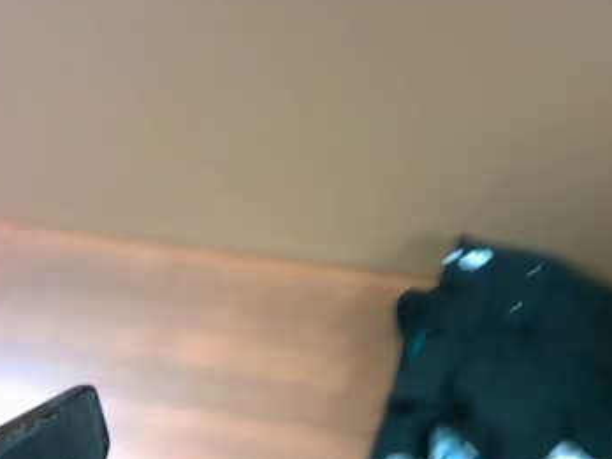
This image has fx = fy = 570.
left or right the dark cloth at (524,370):
right
gripper advance to level with the dark cloth at (524,370) (cm):
32.2
